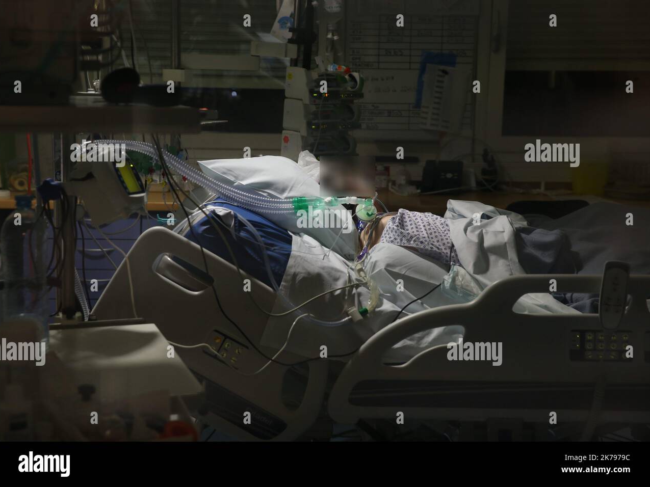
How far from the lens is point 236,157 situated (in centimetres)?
223

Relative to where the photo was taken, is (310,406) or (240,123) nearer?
(310,406)

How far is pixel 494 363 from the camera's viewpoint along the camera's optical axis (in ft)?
4.01

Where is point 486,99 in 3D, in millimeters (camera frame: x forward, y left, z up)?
(2411, -630, 563)

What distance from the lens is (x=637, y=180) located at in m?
2.29

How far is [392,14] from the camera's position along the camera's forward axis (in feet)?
7.74

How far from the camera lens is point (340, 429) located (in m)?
1.33

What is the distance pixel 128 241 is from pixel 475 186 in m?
1.34

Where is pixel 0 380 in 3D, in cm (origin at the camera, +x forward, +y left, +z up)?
(98, 52, -22)

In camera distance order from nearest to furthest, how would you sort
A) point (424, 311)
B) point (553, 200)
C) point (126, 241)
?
point (424, 311) → point (126, 241) → point (553, 200)

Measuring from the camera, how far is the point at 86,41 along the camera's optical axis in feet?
3.34

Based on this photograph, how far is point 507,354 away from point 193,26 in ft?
5.66

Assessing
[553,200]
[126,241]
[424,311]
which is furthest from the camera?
[553,200]

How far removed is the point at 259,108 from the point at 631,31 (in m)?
1.42

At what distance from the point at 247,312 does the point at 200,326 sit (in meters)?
0.10

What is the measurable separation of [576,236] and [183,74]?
1.37m

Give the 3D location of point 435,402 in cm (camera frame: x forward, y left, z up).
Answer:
(127, -23, -33)

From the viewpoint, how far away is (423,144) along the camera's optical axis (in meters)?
2.43

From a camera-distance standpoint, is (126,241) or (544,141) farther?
(544,141)

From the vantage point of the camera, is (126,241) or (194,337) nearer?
(194,337)

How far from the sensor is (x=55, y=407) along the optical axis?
94 centimetres

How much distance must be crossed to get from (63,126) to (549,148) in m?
2.06

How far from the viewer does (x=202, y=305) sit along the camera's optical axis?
1.26 m
